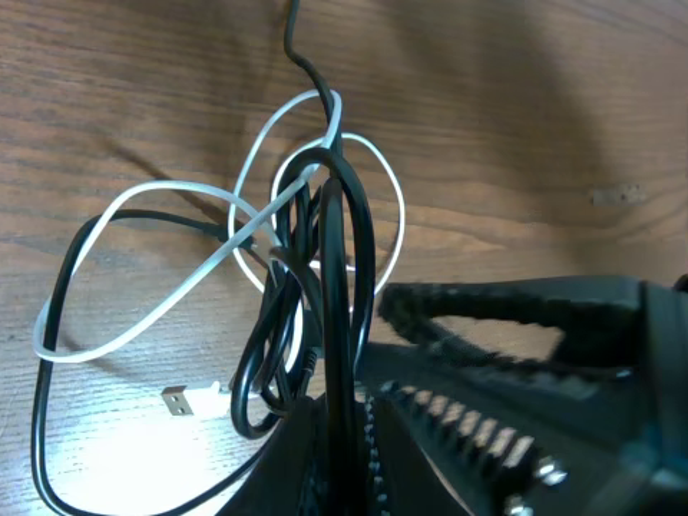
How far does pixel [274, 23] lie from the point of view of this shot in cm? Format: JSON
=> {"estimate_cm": 27.5}
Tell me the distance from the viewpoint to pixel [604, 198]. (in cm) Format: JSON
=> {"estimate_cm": 41.9}
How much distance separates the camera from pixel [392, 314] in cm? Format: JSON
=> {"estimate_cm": 16.4}
